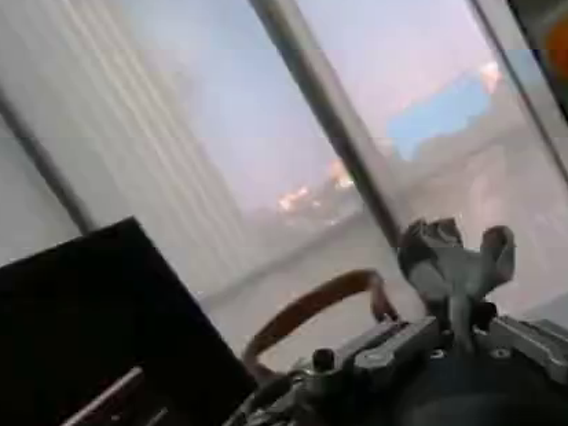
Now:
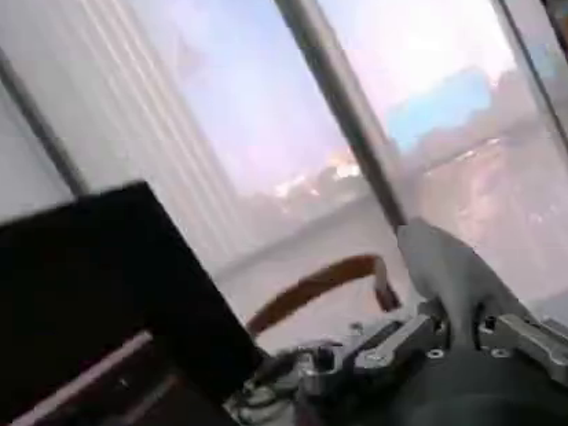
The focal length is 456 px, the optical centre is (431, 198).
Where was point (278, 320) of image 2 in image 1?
[277, 339]
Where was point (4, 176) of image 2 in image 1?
[10, 205]
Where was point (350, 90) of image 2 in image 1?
[341, 106]
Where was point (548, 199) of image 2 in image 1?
[540, 206]
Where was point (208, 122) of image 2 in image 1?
[205, 144]
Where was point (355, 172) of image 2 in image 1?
[350, 186]
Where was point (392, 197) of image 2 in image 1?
[388, 209]
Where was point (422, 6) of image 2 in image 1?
[408, 21]
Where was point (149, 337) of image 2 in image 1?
[140, 369]
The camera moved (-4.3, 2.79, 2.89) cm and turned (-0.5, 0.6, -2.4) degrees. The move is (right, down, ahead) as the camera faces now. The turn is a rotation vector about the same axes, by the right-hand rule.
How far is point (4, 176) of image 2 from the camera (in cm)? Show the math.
Same point in image 1: (10, 205)
Lens distortion: small
With the camera's turn undone = (10, 205) rotated by (0.5, -0.6, 2.4) degrees = (1, 183)
Shift in y = 183 − 176 = 7 px, too small to triangulate
Depth ≈ 185.4 cm
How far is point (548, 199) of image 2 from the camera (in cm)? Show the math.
Same point in image 1: (540, 206)
Lens distortion: small
With the camera's turn undone = (540, 206) rotated by (0.5, -0.6, 2.4) degrees = (535, 206)
Shift in x = 535 − 548 = -13 px
Pixels from centre = 535 − 431 = 104 px
Depth = (focal length × move right − pixels from centre × move ahead) / shift = (456 × (-4.3) − 104 × 2.89) / (-13) = (-1960.8 − 300.56) / (-13) = -2261.36 / (-13) = 174.0 cm
